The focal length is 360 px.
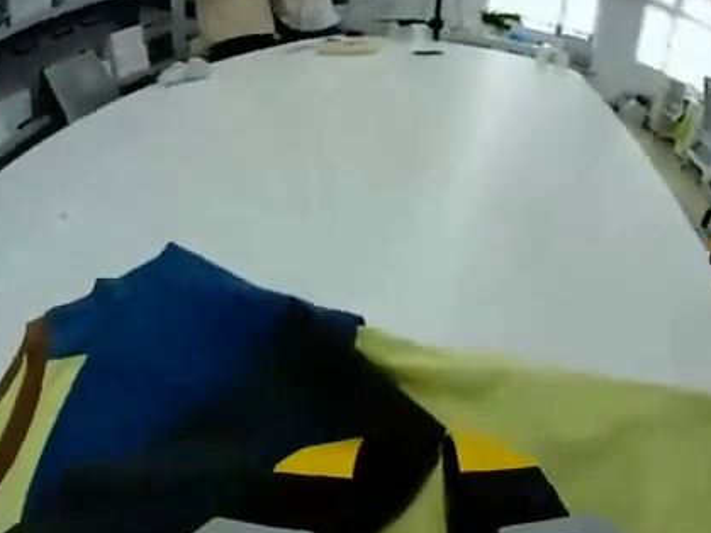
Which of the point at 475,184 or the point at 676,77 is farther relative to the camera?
the point at 676,77

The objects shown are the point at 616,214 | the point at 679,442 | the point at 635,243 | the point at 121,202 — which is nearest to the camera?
the point at 679,442

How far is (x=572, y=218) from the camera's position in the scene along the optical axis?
0.248 meters

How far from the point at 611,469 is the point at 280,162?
13.10 inches

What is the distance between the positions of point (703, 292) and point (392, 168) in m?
0.281

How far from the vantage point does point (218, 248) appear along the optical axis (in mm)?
224

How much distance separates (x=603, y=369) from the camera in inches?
5.64

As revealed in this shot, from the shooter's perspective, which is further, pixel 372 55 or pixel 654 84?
pixel 654 84

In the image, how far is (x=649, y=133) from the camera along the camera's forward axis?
335.9 cm

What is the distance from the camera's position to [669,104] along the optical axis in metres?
3.011

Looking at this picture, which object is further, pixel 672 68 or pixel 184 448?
pixel 672 68

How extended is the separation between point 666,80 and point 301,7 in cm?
483.2

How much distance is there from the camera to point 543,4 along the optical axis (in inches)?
138.03

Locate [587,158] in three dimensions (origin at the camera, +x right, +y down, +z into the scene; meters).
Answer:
(0.273, -0.133, 0.352)

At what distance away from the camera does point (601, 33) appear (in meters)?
3.315

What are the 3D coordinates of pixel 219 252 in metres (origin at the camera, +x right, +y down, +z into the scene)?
(-0.088, -0.010, 0.221)

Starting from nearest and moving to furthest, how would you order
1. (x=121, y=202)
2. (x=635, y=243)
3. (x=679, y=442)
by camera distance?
(x=679, y=442) → (x=635, y=243) → (x=121, y=202)

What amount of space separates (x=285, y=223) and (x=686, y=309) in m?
0.286

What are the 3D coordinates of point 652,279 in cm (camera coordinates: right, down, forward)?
(20.7, 0.7, 19.0)

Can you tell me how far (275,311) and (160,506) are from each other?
0.102 metres

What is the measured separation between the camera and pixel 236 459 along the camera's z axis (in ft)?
0.387

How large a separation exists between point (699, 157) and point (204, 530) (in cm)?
215.6

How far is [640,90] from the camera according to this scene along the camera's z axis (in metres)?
3.435
